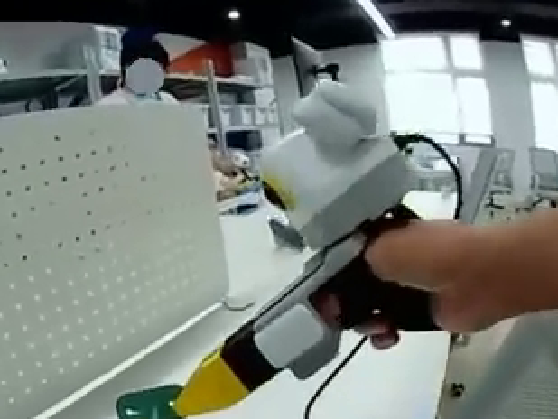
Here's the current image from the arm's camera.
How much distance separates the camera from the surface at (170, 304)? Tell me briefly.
The surface at (170, 304) is at a depth of 57.4 centimetres.
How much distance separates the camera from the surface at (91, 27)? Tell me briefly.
The surface at (91, 27) is at a depth of 261.8 centimetres.
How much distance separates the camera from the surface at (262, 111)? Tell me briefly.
The surface at (262, 111) is at a depth of 487.0 centimetres.
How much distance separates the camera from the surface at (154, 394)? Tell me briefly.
The surface at (154, 394) is at a depth of 18.6 centimetres.
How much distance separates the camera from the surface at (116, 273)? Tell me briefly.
The surface at (116, 273) is at a depth of 48.0 centimetres.
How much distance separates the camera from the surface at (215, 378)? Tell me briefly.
The surface at (215, 378) is at a depth of 17.5 centimetres.
